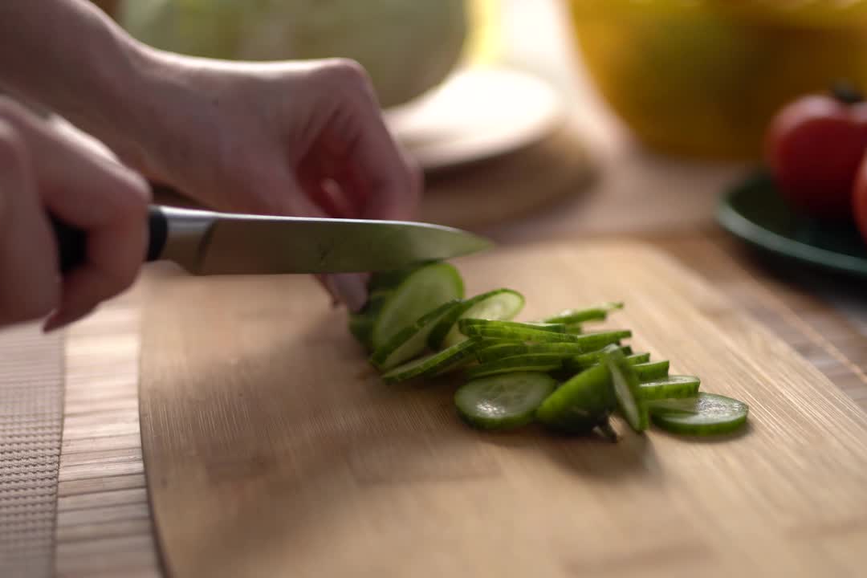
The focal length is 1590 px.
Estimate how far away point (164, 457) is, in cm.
60.1
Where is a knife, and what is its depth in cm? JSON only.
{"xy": [282, 242], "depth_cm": 63.1}
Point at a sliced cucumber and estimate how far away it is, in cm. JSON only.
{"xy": [514, 333], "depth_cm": 64.4}
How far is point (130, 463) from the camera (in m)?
0.616
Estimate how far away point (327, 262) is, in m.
0.654
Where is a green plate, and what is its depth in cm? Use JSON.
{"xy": [813, 238], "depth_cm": 82.7}
